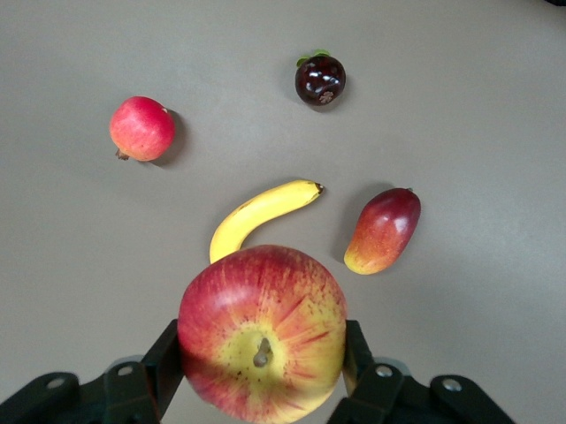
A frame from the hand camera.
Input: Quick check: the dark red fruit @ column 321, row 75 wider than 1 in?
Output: Yes
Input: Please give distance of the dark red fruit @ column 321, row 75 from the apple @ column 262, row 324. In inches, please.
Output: 13.5
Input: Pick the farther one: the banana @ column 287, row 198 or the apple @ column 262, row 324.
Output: banana
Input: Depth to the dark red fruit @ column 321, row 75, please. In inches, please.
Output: 15.7
